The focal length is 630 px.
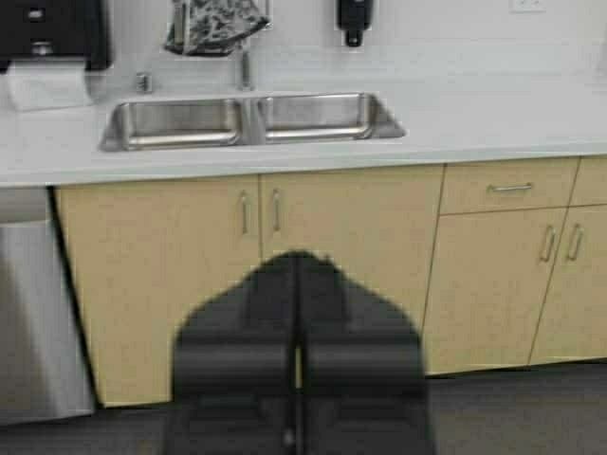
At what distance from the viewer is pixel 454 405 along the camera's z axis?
1.80m

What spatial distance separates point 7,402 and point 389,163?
3.755 ft

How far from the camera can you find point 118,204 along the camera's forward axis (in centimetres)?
139.8

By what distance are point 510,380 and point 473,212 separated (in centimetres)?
63.9

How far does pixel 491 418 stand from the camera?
5.778 ft

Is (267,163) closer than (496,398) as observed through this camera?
Yes

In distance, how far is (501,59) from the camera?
1.93m

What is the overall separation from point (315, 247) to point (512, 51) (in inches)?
37.10

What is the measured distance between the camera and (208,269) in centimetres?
152.5

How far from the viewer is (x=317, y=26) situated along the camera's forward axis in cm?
179.0

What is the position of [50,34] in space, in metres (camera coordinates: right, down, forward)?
(-0.629, -0.524, 1.546)

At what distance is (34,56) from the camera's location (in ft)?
5.14

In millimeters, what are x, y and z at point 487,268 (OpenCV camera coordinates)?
(469, 57, 1629)

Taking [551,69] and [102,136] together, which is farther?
[551,69]

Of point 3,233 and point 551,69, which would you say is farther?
point 551,69

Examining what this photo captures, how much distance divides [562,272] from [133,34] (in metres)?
1.33

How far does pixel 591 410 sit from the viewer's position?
5.856 feet

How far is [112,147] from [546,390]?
4.588ft

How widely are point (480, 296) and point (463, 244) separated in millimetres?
182

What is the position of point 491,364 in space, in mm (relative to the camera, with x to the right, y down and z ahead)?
(535, 340, 1812)

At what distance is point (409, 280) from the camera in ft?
5.29
